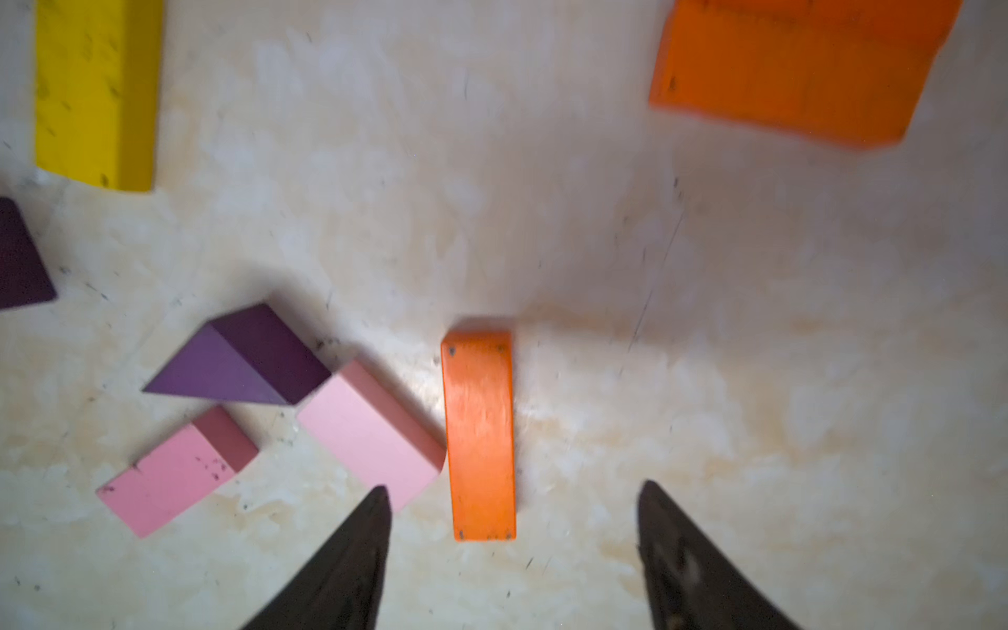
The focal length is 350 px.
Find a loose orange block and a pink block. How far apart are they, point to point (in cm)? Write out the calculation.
Loose orange block: at (479, 437), depth ≈ 15.3 cm
Pink block: at (371, 437), depth ≈ 15.2 cm
Offset in the image plane ≈ 4.6 cm
Depth offset = 15.3 - 15.2 = 0.1 cm
Straight-line distance = √(offset in the image plane² + depth offset²) = √(4.6² + 0.1²) = 4.6 cm
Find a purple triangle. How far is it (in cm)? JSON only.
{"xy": [240, 360], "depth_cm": 13.0}
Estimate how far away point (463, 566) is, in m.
0.180
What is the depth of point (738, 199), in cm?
14.6
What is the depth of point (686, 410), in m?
0.165
